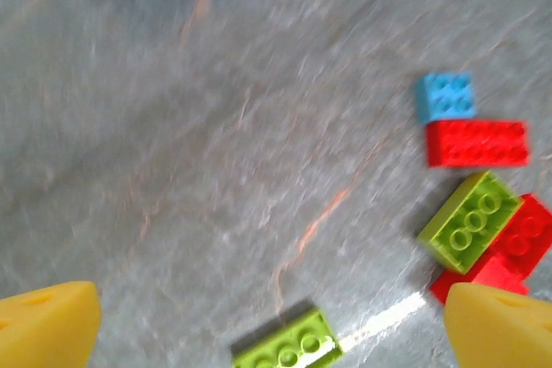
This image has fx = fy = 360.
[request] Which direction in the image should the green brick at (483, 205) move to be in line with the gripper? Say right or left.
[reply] Left.
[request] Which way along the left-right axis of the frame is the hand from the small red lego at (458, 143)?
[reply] Left.
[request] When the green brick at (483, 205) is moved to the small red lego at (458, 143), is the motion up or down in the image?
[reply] Up.
